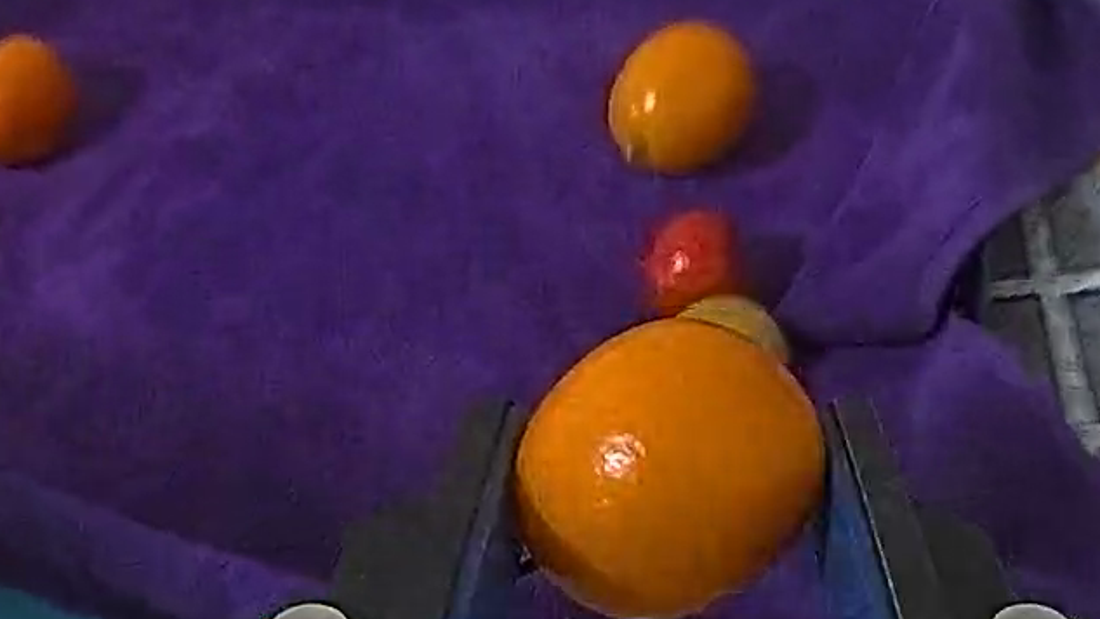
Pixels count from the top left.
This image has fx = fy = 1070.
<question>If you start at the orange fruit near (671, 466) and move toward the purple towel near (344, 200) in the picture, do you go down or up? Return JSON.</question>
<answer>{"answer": "up"}</answer>
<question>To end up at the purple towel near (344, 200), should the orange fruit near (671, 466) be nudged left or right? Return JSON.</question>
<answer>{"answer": "left"}</answer>
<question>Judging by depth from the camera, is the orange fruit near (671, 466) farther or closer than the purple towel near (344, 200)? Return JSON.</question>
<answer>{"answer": "closer"}</answer>
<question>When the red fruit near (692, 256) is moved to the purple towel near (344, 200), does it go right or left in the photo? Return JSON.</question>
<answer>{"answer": "left"}</answer>
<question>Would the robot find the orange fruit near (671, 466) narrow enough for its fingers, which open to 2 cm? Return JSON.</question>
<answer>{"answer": false}</answer>
